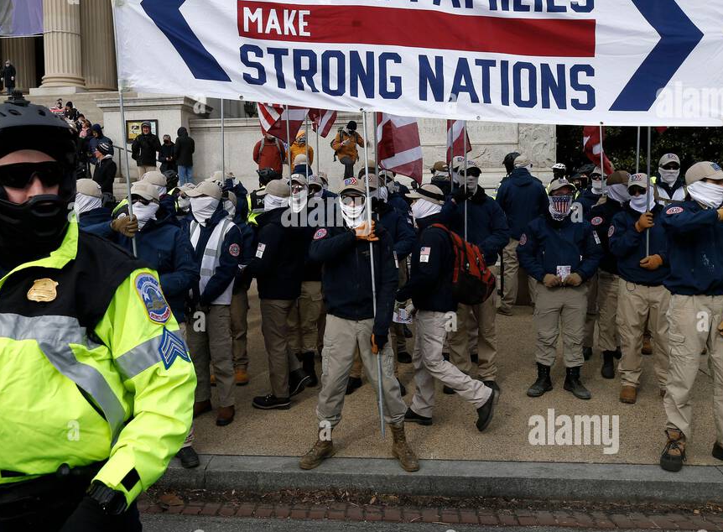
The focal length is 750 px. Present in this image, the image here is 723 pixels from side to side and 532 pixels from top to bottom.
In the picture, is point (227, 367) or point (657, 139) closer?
point (227, 367)

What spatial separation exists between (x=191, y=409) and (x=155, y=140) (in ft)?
53.5

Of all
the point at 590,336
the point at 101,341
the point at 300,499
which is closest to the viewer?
the point at 101,341

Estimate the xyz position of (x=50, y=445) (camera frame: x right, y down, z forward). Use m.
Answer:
(-0.84, 0.49, 2.00)

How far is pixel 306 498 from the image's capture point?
5.26 meters

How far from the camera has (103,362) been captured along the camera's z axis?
2.08 meters

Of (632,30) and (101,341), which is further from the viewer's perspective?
(632,30)

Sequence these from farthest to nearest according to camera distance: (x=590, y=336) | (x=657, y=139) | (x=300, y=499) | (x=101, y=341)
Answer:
(x=657, y=139) → (x=590, y=336) → (x=300, y=499) → (x=101, y=341)

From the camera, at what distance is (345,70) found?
542 cm

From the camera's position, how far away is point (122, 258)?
2.23 metres

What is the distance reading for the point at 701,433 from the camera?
6254 mm

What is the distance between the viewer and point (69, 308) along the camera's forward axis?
2.05 meters

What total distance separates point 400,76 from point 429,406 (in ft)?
9.11

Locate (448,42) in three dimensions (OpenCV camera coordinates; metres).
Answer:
(0.63, -1.65, 5.51)

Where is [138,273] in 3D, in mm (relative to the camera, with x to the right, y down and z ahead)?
(-670, 21, 2217)

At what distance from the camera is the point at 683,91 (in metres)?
5.54

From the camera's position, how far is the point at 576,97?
5.55m

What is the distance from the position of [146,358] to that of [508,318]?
881 cm

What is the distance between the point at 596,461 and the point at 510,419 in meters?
1.04

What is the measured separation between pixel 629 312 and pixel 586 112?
2.58 metres

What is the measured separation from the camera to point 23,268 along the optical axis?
2.08 m

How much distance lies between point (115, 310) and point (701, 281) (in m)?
4.90

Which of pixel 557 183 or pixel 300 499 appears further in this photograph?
pixel 557 183
